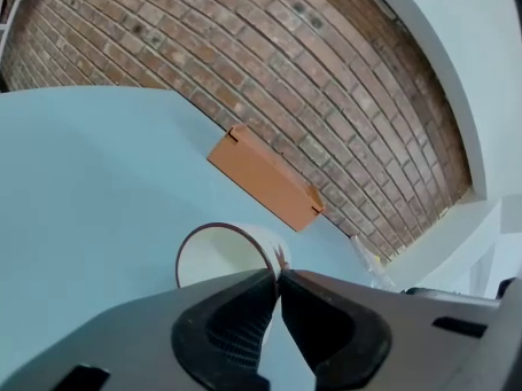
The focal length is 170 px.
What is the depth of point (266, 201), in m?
0.334
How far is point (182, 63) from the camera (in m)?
0.424
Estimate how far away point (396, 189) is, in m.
0.615
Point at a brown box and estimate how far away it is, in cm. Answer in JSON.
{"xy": [241, 155], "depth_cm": 29.9}
